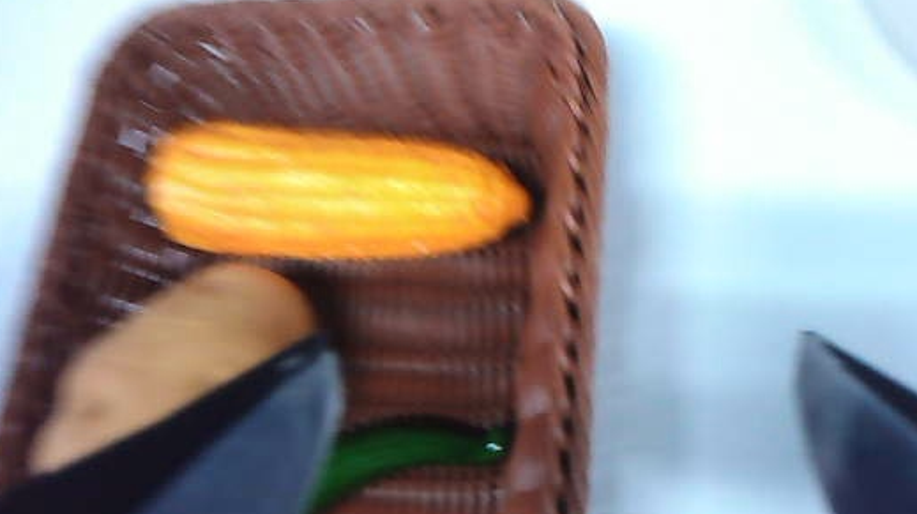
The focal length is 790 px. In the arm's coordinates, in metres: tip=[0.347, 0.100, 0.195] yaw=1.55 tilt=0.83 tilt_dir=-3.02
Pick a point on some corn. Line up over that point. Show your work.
Corn: at (333, 193)
Going straight down, the gripper lands at: (642, 496)
Gap right in the picture ≈ -0.098 m
Gap up in the picture ≈ 0.092 m
Picture right, in the arm's axes = (cos(yaw), sin(yaw)) = (cos(1.55), sin(1.55)) = (0.021, 1.000)
Picture up, in the arm's axes = (-sin(yaw), cos(yaw)) = (-1.000, 0.021)
Move = gap right * picture right + gap up * picture up = -0.098 * (0.021, 1.000) + 0.092 * (-1.000, 0.021) = (-0.094, -0.096) m
New position = tip + move = (0.347, 0.100) + (-0.094, -0.096) = (0.253, 0.004) m
Length of the move = sqrt((-0.094)^2 + (-0.096)^2) = 0.134 m
Lined up before moving (within 0.02 m)? 0.134 >= 0.02, so no
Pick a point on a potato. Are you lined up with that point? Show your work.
Potato: at (174, 350)
Going straight down, the gripper lands at: (642, 496)
Gap right in the picture ≈ -0.133 m
Gap up in the picture ≈ 0.035 m
Picture right, in the arm's axes = (cos(yaw), sin(yaw)) = (cos(1.55), sin(1.55)) = (0.021, 1.000)
Picture up, in the arm's axes = (-sin(yaw), cos(yaw)) = (-1.000, 0.021)
Move = gap right * picture right + gap up * picture up = -0.133 * (0.021, 1.000) + 0.035 * (-1.000, 0.021) = (-0.038, -0.132) m
New position = tip + move = (0.347, 0.100) + (-0.038, -0.132) = (0.309, -0.032) m
Length of the move = sqrt((-0.038)^2 + (-0.132)^2) = 0.137 m
Lined up (within 0.02 m)? 0.137 >= 0.02, so no
